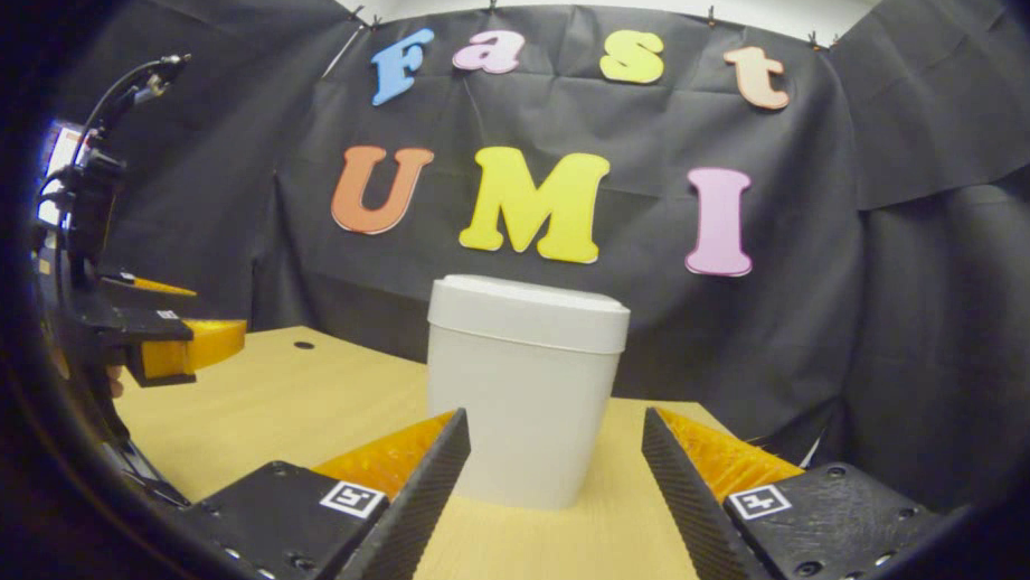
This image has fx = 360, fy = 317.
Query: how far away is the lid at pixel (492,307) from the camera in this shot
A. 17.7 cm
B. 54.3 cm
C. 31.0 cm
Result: C. 31.0 cm
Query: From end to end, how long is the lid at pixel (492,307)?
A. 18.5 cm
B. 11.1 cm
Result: A. 18.5 cm
